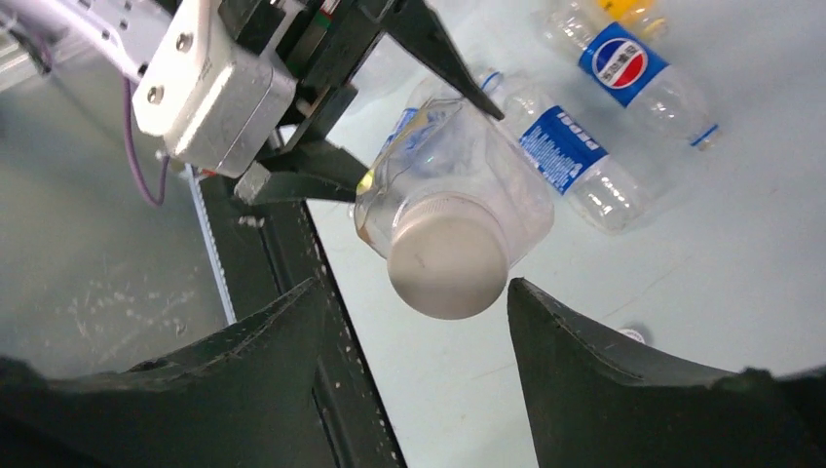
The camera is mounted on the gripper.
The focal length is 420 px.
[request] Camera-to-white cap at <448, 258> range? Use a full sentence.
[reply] The camera sees the white cap at <448, 258> at a depth of 133 mm.
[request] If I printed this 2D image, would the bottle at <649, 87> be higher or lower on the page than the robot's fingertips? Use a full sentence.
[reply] In the 2D image, the bottle at <649, 87> appears higher than the robot's fingertips.
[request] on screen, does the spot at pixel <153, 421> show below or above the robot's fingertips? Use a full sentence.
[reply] The spot at pixel <153, 421> appears below the robot's fingertips in the image.
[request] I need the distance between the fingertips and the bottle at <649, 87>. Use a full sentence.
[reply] The distance separating the bottle at <649, 87> from the fingertips is 416 mm.
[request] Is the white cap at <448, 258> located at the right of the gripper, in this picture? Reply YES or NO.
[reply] YES
